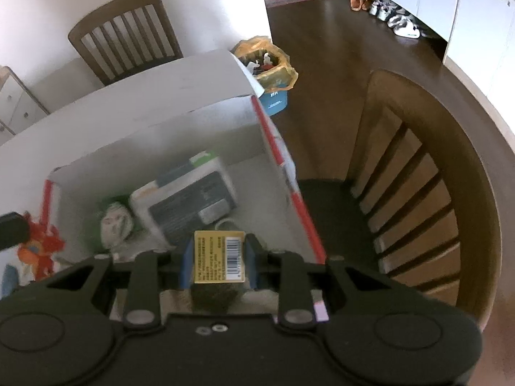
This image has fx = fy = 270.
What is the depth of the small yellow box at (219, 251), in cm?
14.0
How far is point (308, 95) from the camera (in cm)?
130.7
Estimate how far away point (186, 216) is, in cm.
29.6
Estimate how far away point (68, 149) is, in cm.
47.2
